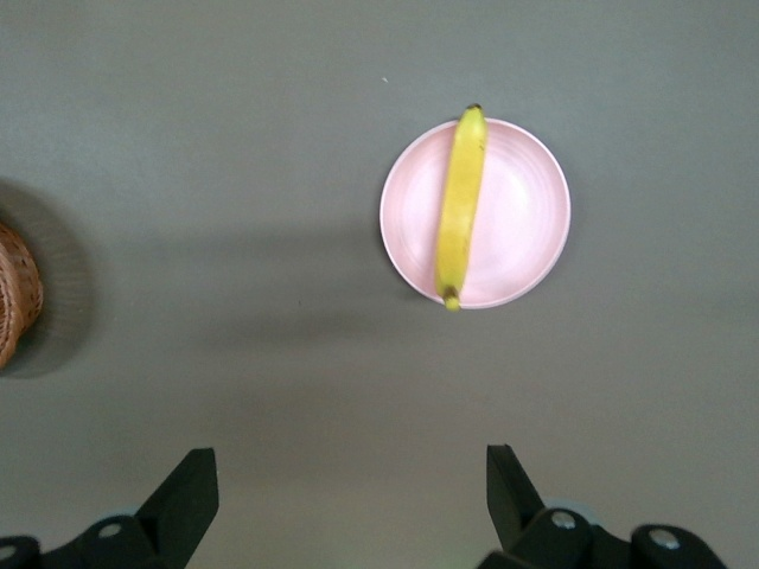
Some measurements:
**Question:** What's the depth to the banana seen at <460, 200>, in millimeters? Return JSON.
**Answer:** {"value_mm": 460}

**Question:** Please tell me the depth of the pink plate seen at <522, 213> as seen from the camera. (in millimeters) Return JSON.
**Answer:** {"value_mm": 486}

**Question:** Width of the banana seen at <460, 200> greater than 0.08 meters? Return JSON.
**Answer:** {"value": false}

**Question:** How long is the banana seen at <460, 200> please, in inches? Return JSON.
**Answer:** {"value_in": 8.0}

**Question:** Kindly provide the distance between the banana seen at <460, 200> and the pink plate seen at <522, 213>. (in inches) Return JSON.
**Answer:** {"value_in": 2.9}

